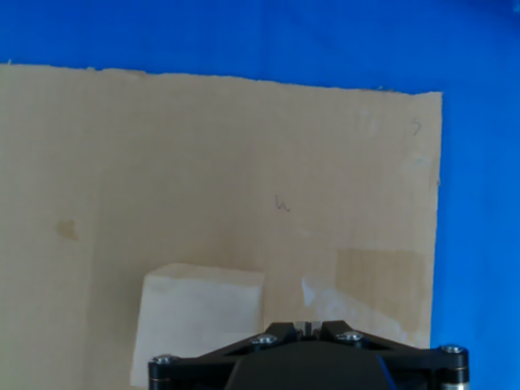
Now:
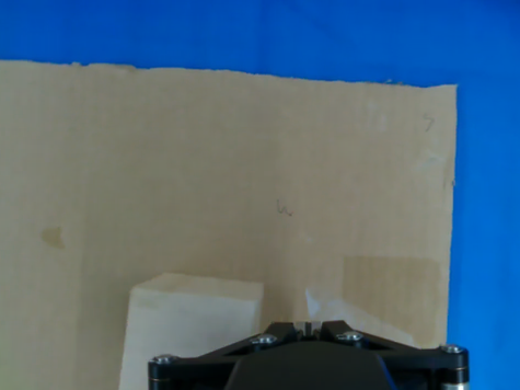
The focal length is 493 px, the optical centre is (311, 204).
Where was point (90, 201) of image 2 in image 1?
[102, 195]
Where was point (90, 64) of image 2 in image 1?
[104, 69]
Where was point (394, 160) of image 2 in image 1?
[384, 161]
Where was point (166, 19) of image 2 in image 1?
[175, 28]
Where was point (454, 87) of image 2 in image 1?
[440, 94]
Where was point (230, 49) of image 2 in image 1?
[234, 57]
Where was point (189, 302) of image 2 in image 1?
[196, 287]
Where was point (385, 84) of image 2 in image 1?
[377, 91]
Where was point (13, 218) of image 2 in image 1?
[31, 211]
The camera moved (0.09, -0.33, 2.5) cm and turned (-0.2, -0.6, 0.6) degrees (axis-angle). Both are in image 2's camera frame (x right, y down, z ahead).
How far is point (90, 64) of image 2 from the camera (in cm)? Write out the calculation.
Same point in image 1: (104, 69)
Lens distortion: small
Without the rotation = (104, 69) rotated by (0.2, 0.6, -0.6) degrees = (108, 70)
Parallax in x = 108 - 90 = 18 px
Pixels from centre = 108 - 311 = -203 px
Depth = (focal length * move right - pixels from centre * move ahead) / parallax = (493 * 0.09 - (-203) * 2.5) / 18 = (44.37 - (-507.5)) / 18 = 551.87 / 18 = 30.7 cm
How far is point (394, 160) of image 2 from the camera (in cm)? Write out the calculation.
Same point in image 1: (384, 161)
Lens distortion: small
Without the rotation = (384, 161) rotated by (0.2, 0.6, -0.6) degrees = (389, 158)
Parallax in x = 389 - 394 = -5 px, too small to triangulate
Estimated depth ~ 30.4 cm
